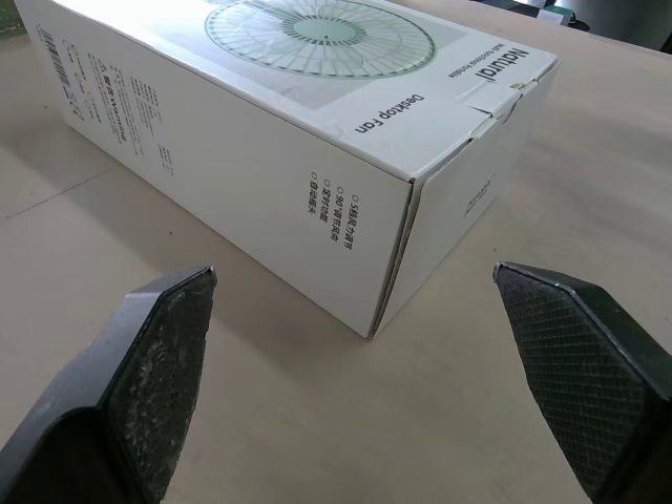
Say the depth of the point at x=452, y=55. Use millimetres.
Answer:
198 mm.
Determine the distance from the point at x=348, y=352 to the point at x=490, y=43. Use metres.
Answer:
0.175 m.
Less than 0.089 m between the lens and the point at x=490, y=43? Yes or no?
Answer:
No.
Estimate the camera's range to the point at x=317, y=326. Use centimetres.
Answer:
17.2 cm.
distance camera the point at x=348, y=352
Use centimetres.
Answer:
16.5 cm.
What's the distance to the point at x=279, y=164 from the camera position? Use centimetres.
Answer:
15.0 cm.
